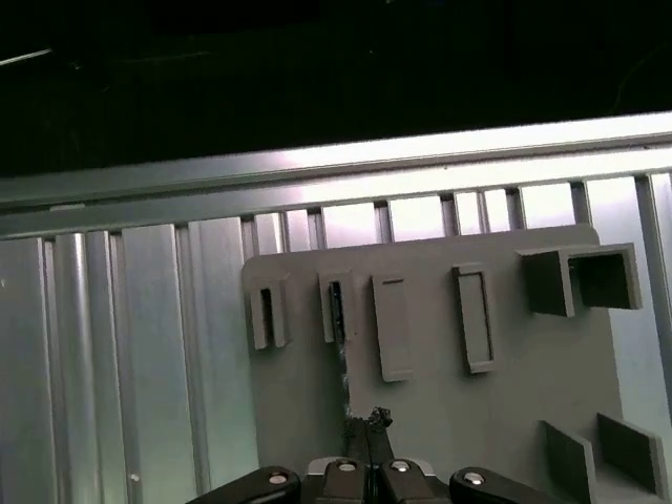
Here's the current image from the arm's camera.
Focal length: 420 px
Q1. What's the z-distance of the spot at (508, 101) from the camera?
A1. ~0.992 m.

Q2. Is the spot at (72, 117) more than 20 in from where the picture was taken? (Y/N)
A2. Y.

